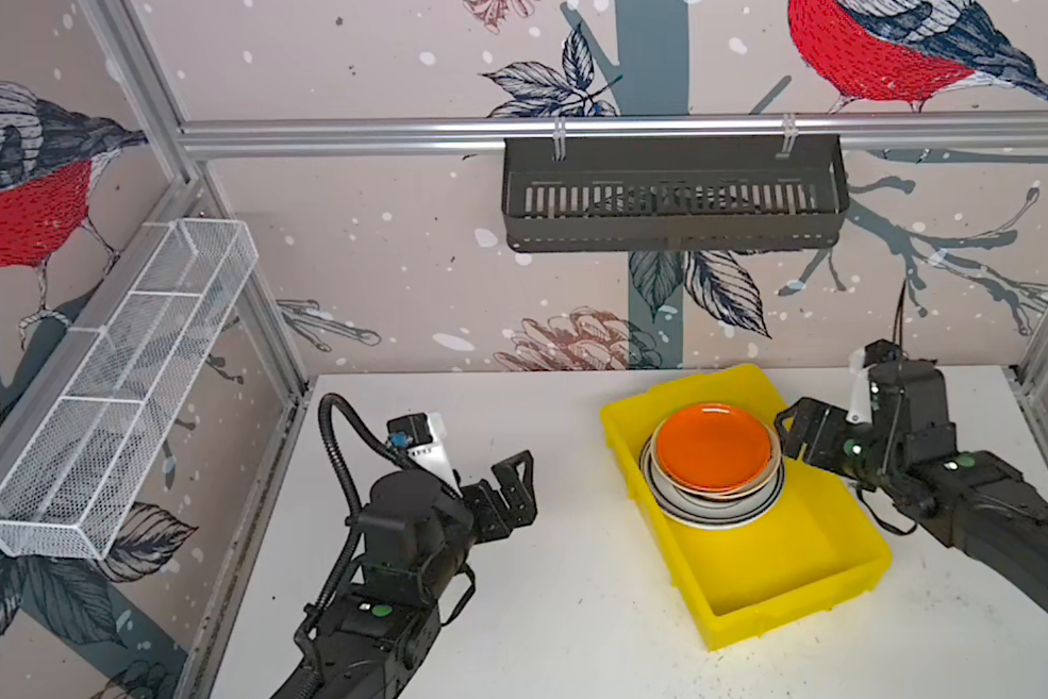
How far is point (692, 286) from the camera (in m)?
1.18
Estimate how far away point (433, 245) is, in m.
1.11
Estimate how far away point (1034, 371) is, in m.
1.26
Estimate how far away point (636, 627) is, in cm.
97.1
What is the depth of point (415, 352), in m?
1.26
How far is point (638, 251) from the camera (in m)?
1.14
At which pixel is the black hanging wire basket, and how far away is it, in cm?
(566, 195), 96.9 cm
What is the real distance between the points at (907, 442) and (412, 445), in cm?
45.1
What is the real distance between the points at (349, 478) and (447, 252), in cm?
59.5
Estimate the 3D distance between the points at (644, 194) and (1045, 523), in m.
0.72
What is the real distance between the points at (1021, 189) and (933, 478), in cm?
62.7
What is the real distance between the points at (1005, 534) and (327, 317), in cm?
101.3
